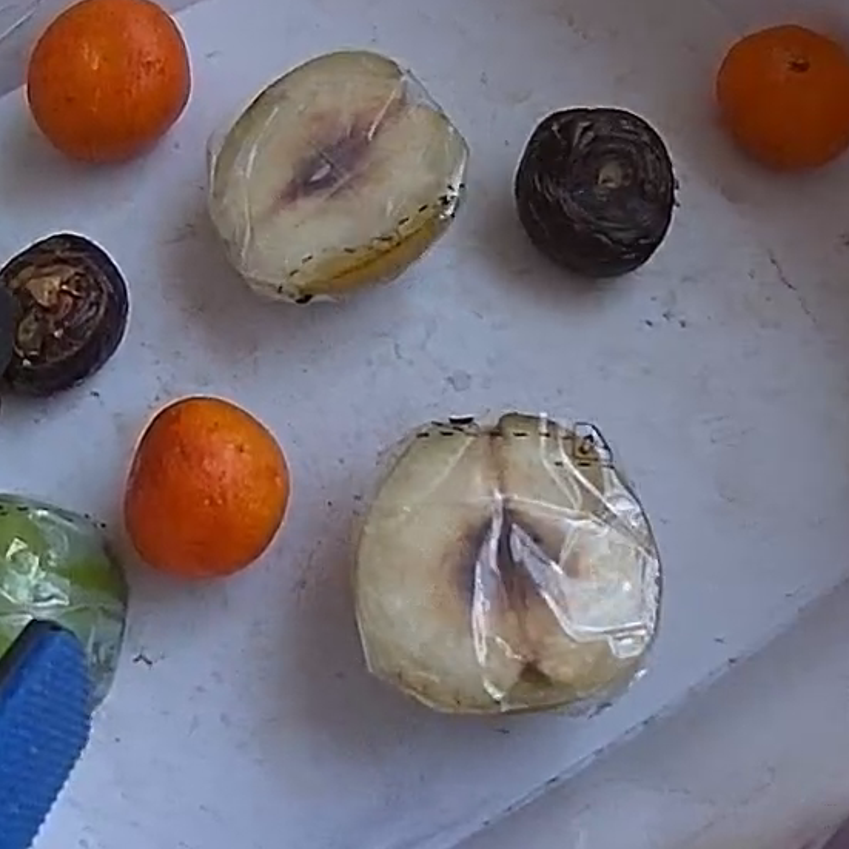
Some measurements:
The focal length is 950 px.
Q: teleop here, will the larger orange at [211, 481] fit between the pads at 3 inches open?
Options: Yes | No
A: Yes
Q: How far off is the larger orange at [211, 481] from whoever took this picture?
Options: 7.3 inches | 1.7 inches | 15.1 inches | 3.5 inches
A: 7.3 inches
